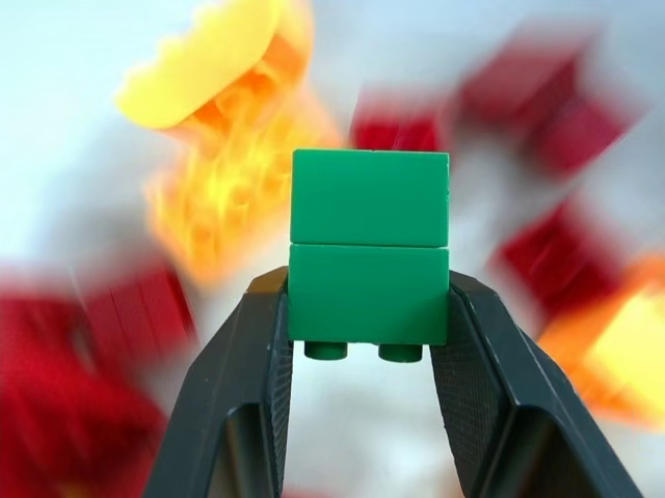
<question>Which sits closer to the camera, the spot at (564, 254) or the green block at (368, 249), in this frame?</question>
<answer>green block at (368, 249)</answer>
<question>Can you estimate how far the spot at (564, 254) is from the green block at (368, 249)? In cm, please. Just the number.</question>
<answer>10.0</answer>
<question>I need to know: is the spot at (497, 154) over 7.1 cm from the camera? (Y/N)</question>
<answer>Y</answer>
<question>Give me the range from the camera to the spot at (605, 409). In cm, please. Just the number.</question>
<answer>12.6</answer>
